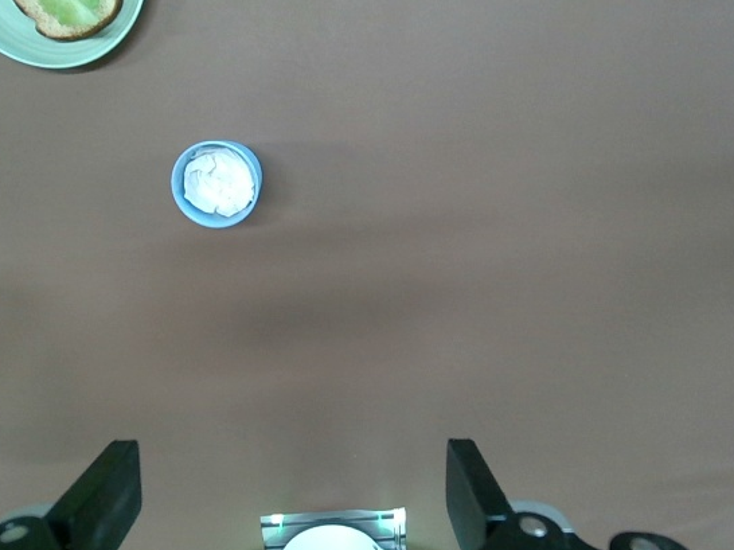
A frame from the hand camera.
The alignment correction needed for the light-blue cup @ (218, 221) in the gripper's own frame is 92 mm left and 64 mm up.
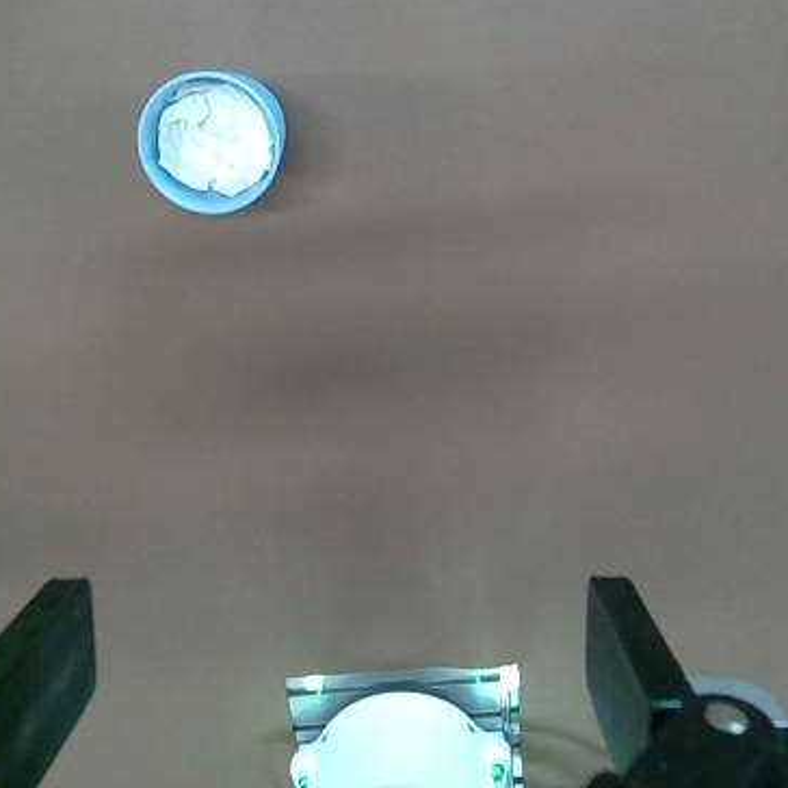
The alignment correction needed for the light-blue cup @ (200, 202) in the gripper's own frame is 102 mm left and 77 mm up.
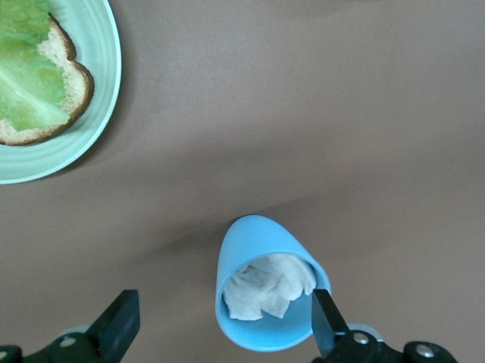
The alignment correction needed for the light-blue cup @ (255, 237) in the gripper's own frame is 18 mm right and 18 mm up.
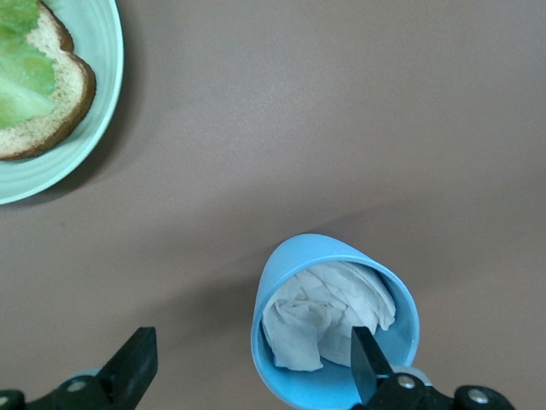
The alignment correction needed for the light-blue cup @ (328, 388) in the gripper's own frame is 38 mm right and 30 mm down.
